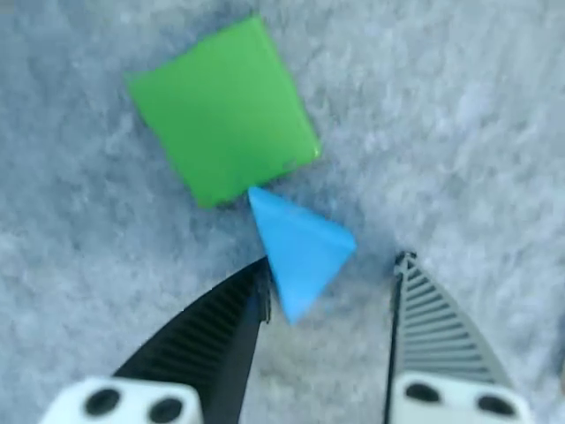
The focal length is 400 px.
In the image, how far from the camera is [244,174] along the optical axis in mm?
102

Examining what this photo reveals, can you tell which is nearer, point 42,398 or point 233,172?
point 233,172

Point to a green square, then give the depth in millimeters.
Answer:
(222, 109), 95 millimeters

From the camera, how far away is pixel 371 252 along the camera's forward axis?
4.72 inches

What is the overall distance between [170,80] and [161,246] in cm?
5.3

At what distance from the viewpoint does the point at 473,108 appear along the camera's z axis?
10.2 centimetres

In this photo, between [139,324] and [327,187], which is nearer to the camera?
[327,187]

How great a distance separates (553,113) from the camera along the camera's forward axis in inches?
3.97

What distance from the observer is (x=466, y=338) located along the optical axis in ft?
0.29

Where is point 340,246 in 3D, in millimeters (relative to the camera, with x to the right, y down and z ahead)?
(16, 9, 108)

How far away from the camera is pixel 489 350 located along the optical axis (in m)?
0.09

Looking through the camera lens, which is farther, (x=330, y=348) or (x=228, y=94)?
(x=330, y=348)

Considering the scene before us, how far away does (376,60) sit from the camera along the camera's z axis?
0.10 meters

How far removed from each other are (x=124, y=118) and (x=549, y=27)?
0.11 metres

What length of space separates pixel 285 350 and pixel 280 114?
3.24 inches

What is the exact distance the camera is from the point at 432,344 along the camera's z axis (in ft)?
0.29

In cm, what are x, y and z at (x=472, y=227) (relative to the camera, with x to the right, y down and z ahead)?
(5.5, 0.4, 11.5)

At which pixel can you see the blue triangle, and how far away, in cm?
[302, 249], 10.9 cm

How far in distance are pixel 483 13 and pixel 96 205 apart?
114 millimetres
